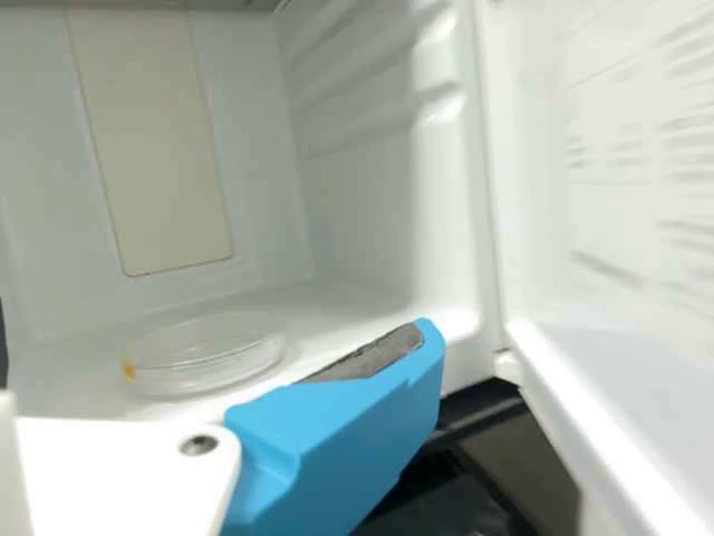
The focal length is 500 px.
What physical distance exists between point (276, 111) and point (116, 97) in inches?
5.66

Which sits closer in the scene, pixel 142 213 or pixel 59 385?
pixel 59 385

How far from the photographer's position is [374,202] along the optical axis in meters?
0.399

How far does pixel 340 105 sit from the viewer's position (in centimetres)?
41.8

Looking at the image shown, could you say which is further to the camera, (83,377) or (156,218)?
(156,218)

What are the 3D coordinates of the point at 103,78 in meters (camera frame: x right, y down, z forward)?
(-0.219, -0.163, 0.437)

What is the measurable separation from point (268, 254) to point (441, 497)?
0.309 m

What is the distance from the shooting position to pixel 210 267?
19.53 inches

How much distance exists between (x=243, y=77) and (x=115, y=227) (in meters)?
0.185

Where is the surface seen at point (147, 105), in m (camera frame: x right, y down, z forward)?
(-0.187, -0.145, 0.454)

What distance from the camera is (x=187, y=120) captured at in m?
0.469

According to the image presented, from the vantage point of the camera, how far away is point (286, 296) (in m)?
0.466

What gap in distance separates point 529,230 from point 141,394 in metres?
0.236

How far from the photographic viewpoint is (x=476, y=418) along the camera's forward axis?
0.297 metres

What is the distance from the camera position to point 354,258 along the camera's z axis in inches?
17.69

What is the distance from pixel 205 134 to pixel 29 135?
143mm

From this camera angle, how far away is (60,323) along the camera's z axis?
44.0cm

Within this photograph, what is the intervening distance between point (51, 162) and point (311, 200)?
0.749 ft

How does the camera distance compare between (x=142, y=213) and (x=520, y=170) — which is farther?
(x=142, y=213)

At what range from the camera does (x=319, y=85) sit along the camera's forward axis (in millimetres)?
445

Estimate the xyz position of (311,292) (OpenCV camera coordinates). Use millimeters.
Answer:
(-42, 23, 470)
